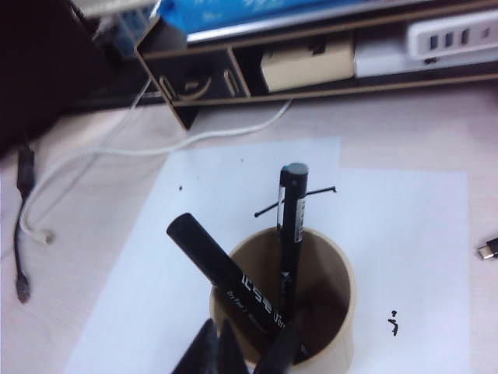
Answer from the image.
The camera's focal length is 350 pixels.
the cup side relative to gripper (left/right): right
TCP to the cup along tool axis (mm): 101
